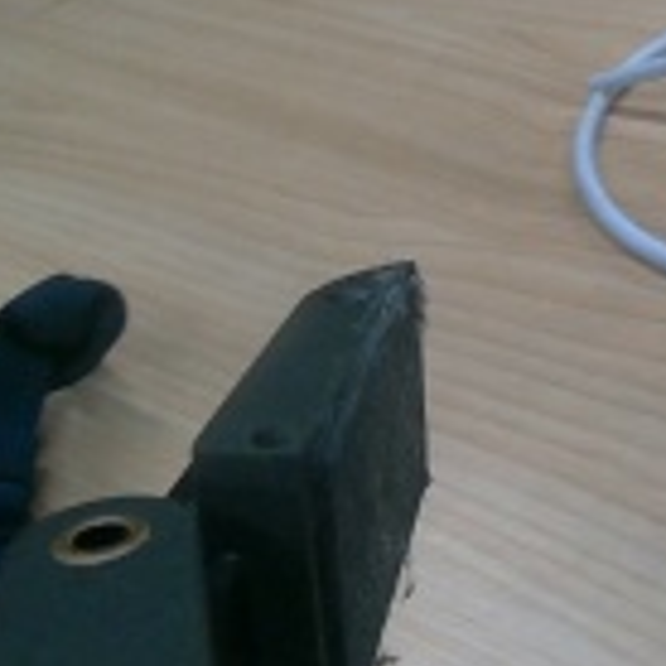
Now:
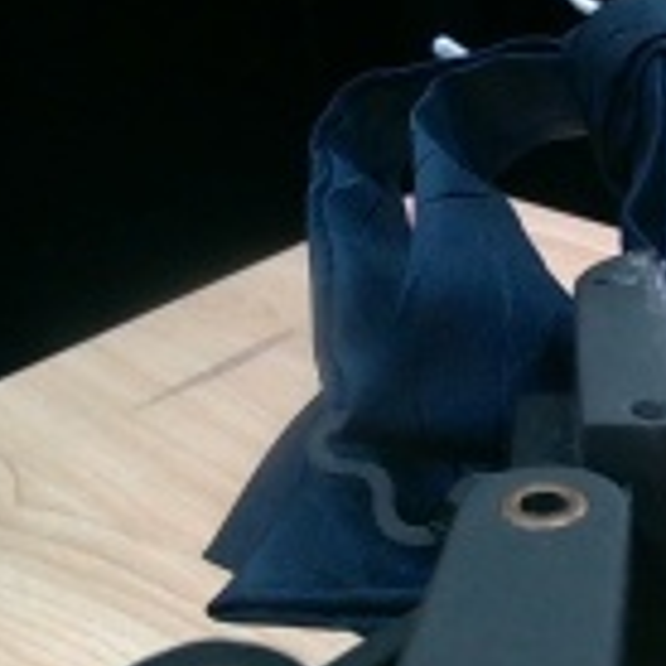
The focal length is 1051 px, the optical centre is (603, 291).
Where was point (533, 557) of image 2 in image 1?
on the gripper
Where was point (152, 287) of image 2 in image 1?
hidden
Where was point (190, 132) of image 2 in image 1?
out of view
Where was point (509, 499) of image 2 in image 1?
on the gripper
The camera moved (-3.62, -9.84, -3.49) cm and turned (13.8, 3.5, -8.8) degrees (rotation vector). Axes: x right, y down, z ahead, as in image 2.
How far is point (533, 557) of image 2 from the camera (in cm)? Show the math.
Match in image 1: it moves with the camera, so can't triangulate
Depth by eye ≈ 6.7 cm
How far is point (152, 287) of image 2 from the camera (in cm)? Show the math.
Match in image 1: hidden, so can't triangulate
Depth by eye ≈ 129.5 cm
